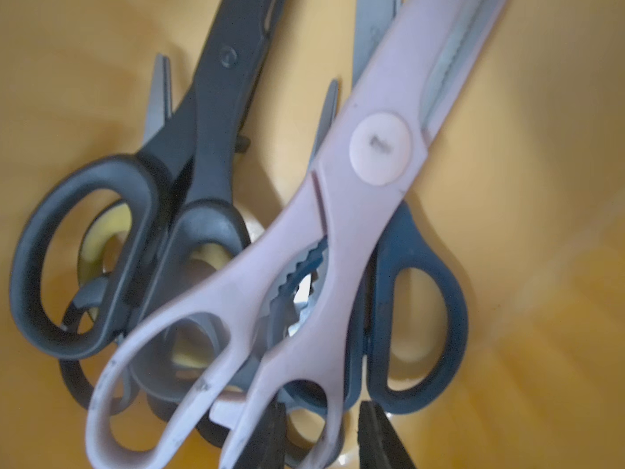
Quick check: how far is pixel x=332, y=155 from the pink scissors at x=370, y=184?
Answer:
~1.2 cm
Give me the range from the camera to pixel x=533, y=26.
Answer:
About 7.9 cm.
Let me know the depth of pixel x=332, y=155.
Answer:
7.6 cm.
